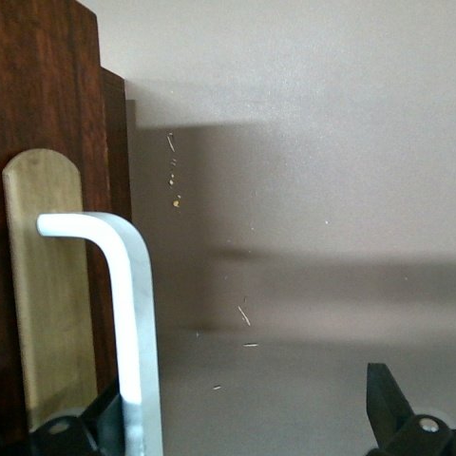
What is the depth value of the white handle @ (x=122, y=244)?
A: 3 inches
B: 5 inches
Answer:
B
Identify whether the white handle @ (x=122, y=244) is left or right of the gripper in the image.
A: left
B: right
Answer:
A
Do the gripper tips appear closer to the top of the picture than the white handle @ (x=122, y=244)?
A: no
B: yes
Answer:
A
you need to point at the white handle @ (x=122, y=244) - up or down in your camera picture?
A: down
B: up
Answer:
B
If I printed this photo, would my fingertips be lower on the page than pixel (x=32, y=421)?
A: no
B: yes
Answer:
A
